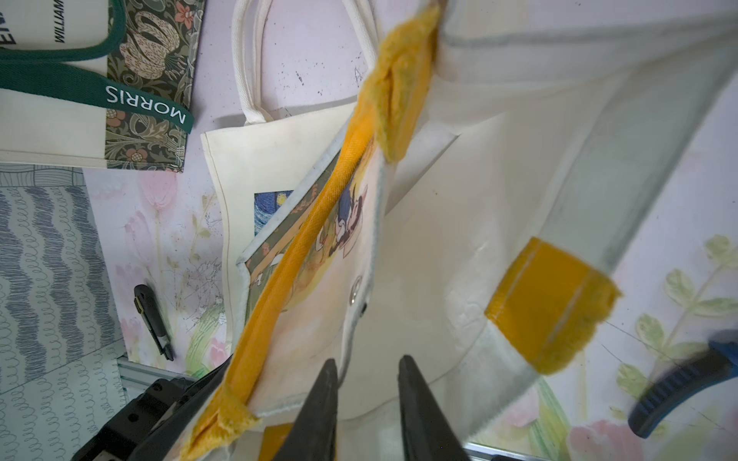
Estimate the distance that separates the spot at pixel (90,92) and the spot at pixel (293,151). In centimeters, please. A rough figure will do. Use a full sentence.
The real-world distance between the spot at pixel (90,92) and the spot at pixel (293,151) is approximately 25 centimeters.
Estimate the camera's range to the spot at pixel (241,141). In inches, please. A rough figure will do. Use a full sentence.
Looking through the camera, the spot at pixel (241,141) is about 14 inches away.
